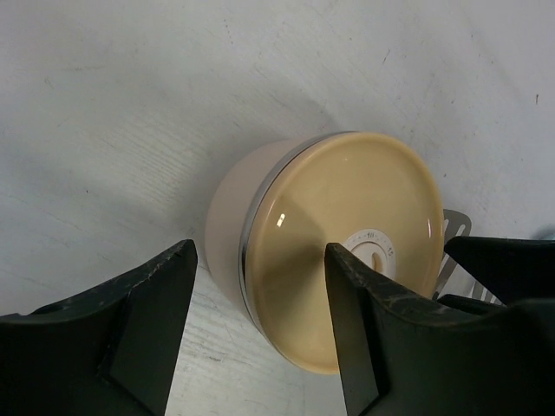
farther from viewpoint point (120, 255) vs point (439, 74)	point (439, 74)
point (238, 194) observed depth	16 centimeters
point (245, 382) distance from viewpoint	22 centimeters
